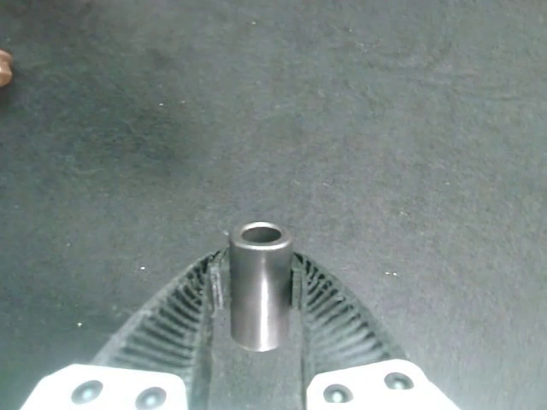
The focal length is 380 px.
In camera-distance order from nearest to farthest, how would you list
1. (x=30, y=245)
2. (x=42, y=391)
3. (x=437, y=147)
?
(x=42, y=391)
(x=30, y=245)
(x=437, y=147)

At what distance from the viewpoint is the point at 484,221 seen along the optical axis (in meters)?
0.223

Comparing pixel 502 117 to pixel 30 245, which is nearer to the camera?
pixel 30 245

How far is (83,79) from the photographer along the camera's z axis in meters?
0.186

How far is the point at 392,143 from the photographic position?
212mm

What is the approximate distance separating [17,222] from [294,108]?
146 millimetres

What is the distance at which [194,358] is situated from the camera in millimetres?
87

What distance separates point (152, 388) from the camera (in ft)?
0.244

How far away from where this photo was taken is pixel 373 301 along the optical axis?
21.5cm

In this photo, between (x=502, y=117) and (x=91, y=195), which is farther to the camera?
(x=502, y=117)

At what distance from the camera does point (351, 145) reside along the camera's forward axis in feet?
0.684

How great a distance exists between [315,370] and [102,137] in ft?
0.515

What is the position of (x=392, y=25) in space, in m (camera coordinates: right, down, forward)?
(0.059, -0.097, 0.209)

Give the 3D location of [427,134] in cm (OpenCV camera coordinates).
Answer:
(8.1, -3.9, 21.5)

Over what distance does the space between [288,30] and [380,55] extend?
51 millimetres

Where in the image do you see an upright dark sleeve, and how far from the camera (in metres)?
(259, 282), 0.119 metres

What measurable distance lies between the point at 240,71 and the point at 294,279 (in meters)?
0.120

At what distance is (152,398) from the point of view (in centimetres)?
7.3
